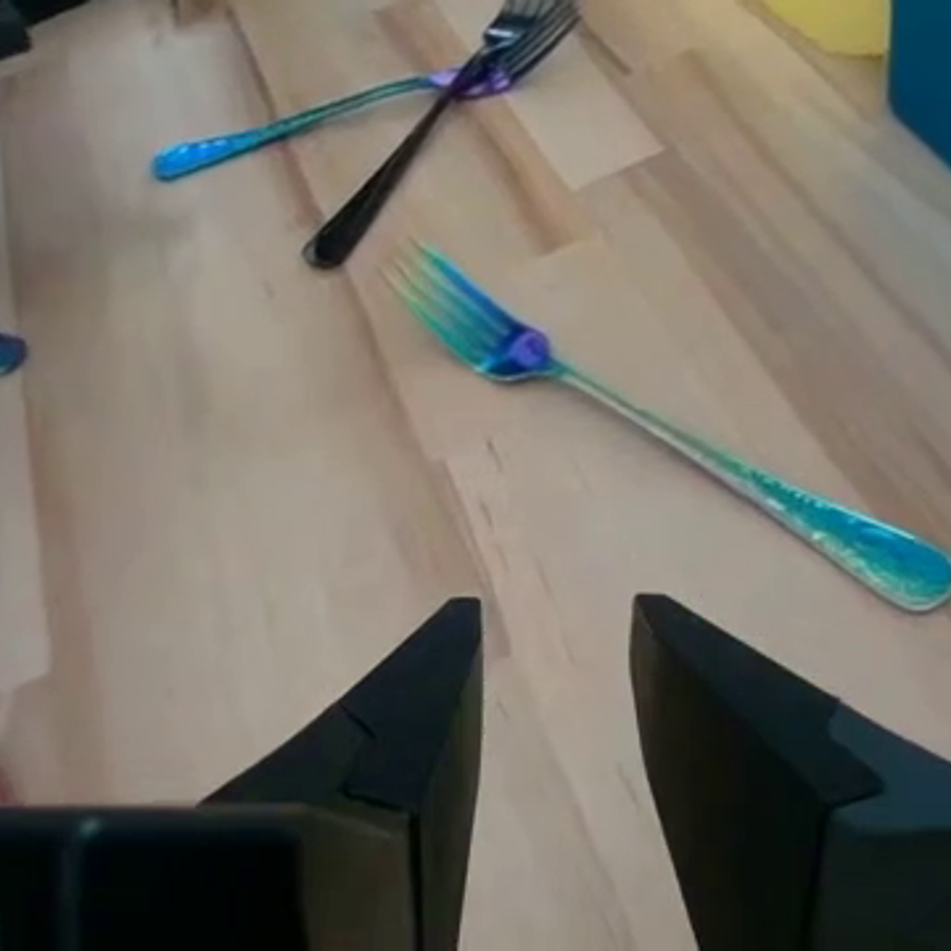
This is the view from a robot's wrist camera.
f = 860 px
Please say distance from gripper finger tip until the blue-teal fork at x=677, y=439. Round it. Don't use digits.
seventeen centimetres
